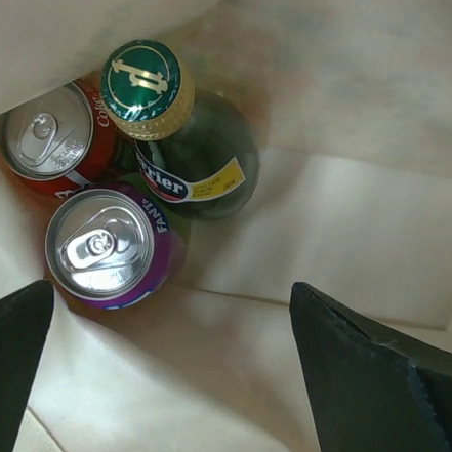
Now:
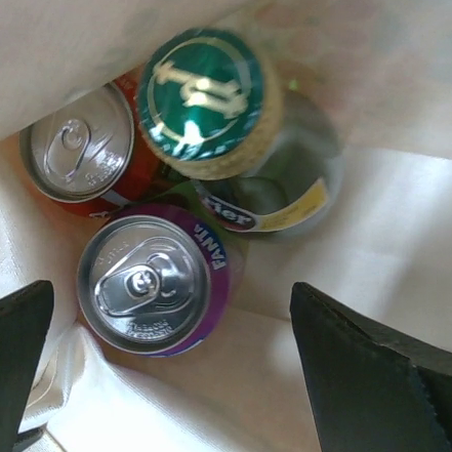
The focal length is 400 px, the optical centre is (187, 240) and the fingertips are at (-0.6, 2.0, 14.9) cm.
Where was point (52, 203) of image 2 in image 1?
[23, 183]
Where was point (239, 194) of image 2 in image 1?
[172, 161]
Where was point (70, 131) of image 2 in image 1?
[40, 123]
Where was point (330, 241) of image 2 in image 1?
[255, 227]
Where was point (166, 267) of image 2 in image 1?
[119, 231]
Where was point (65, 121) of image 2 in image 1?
[36, 115]
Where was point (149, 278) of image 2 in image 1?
[105, 239]
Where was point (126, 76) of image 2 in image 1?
[87, 79]
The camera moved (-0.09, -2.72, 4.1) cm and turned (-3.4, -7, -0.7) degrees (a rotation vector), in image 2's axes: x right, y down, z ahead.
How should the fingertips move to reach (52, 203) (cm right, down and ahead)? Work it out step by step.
In image 1: (23, 183)
Lens distortion: small
Without the rotation = (23, 183) rotated by (3.4, 7, 0.7) degrees = (77, 160)
Shift in y = 160 − 203 = -43 px
Pixels from centre = 160 − 240 = -80 px
Depth = (focal length × move down − pixels from centre × move ahead) ÷ shift = (400 × (-2.72) − (-80) × 4.1) ÷ (-43) = (-1088 − (-328)) ÷ (-43) = -760 ÷ (-43) = 17.7 cm
Right of the camera = (x − centre x) × depth ÷ focal length = (52 − 187) × 17.7 ÷ 400 = -6.0 cm
Down from the camera = (y − centre y) × depth ÷ focal length = (203 − 240) × 17.7 ÷ 400 = -1.6 cm
Offset = (right, down, depth) − fingertips = (-6.0, -1.6, 17.7) − (-0.6, 2.0, 14.9) = (-5.4, -3.6, 2.8) cm
Between the fingers? no
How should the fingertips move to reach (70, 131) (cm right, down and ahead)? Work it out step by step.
In image 1: (40, 123)
Lens distortion: small
Without the rotation = (40, 123) rotated by (3.4, 7, 0.7) degrees = (93, 100)
Shift in y = 100 − 131 = -31 px
Pixels from centre = 100 − 240 = -140 px
Depth = (focal length × move down − pixels from centre × move ahead) ÷ shift = (400 × (-2.72) − (-140) × 4.1) ÷ (-31) = (-1088 − (-574)) ÷ (-31) = -514 ÷ (-31) = 16.6 cm
Right of the camera = (x − centre x) × depth ÷ focal length = (70 − 187) × 16.6 ÷ 400 = -4.9 cm
Down from the camera = (y − centre y) × depth ÷ focal length = (131 − 240) × 16.6 ÷ 400 = -4.5 cm
Offset = (right, down, depth) − fingertips = (-4.9, -4.5, 16.6) − (-0.6, 2.0, 14.9) = (-4.3, -6.5, 1.7) cm
Between the fingers? no
